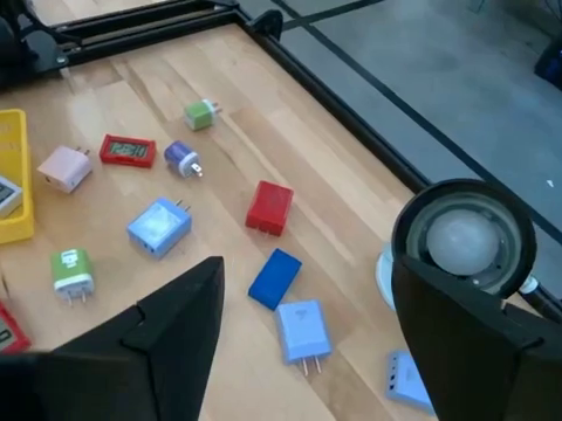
Q1. Loading items starting from the right side of the image, is the white round roll loaded before or after the lavender plug block at (302, 328)?
A1. Before.

Q2. To touch the white round roll and then the lavender plug block at (302, 328), should the gripper travel to the right or left?
A2. Left.

